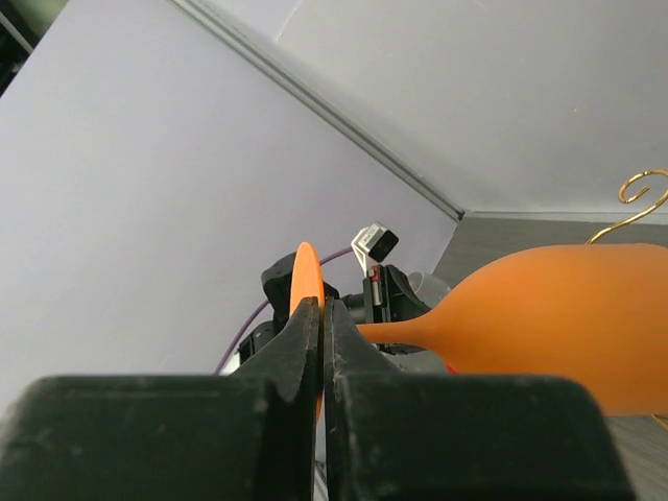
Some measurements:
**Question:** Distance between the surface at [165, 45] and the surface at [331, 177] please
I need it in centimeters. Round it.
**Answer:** About 43 centimeters

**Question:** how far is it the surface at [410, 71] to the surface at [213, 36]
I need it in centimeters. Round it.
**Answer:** About 43 centimeters

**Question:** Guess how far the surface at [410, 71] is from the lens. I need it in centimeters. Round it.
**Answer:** About 65 centimeters

